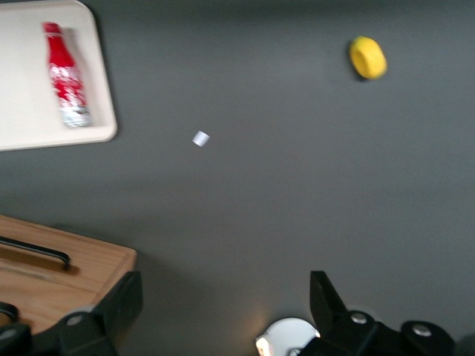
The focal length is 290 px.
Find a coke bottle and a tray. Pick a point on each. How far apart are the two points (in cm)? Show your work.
Coke bottle: pixel (64, 74), depth ≈ 54.8 cm
Tray: pixel (30, 118), depth ≈ 59.6 cm
Offset across the image ≈ 12.6 cm
Depth offset = 59.6 - 54.8 = 4.8 cm
Straight-line distance = √(offset across the image² + depth offset²) = √(12.6² + 4.8²) = 13.5 cm
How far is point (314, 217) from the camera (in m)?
0.693
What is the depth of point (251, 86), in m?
0.599
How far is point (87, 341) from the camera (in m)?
0.097
